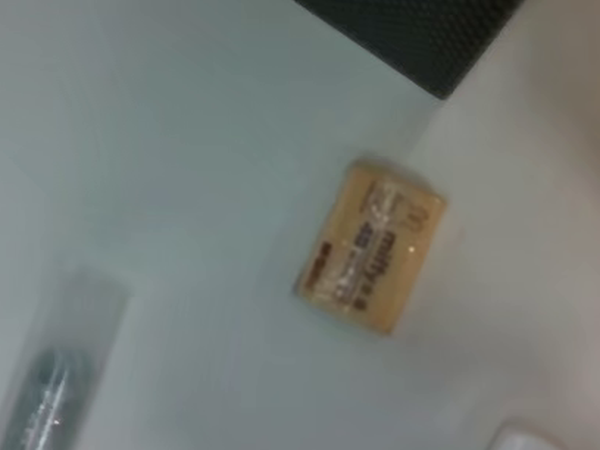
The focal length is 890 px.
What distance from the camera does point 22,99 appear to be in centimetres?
20.3

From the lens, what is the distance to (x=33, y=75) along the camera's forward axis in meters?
0.20

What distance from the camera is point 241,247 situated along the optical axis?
200mm

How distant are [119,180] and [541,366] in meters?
0.10

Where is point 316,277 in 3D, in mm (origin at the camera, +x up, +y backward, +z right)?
(-11, -188, 4)

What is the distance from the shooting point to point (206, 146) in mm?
201

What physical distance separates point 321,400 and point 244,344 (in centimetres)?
2.1

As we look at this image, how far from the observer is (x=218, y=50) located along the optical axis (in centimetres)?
20.1

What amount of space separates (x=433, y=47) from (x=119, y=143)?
7.8cm

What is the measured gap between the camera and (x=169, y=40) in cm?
20.2

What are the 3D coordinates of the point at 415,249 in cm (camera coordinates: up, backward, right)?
(-0.5, -18.9, 2.4)

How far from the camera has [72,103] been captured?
202 millimetres

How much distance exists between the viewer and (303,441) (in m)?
0.20

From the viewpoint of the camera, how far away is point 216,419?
0.652ft

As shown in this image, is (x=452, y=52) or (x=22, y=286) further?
(x=22, y=286)

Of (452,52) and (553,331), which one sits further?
(553,331)

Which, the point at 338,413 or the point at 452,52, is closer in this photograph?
the point at 452,52

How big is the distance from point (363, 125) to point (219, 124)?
0.03m

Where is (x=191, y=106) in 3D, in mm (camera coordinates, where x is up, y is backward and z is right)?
(27, -201, -25)

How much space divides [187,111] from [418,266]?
62 mm

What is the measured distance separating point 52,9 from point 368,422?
0.12 meters
